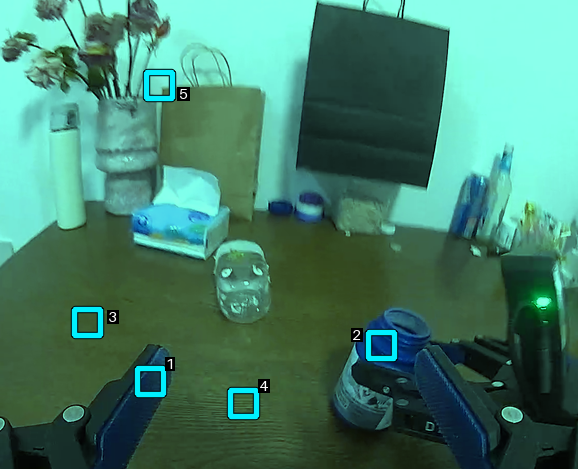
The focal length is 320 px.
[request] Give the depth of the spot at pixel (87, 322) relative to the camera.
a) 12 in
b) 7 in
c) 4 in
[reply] a) 12 in
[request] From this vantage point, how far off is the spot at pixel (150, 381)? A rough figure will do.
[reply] 4 in
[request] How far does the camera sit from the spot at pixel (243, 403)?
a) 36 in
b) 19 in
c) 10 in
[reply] c) 10 in
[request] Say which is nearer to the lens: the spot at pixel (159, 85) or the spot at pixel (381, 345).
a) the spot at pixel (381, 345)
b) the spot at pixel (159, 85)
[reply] a) the spot at pixel (381, 345)
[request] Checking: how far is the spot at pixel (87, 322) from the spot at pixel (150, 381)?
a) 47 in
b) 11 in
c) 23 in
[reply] b) 11 in
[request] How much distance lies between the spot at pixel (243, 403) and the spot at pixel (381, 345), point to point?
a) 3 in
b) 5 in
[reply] b) 5 in
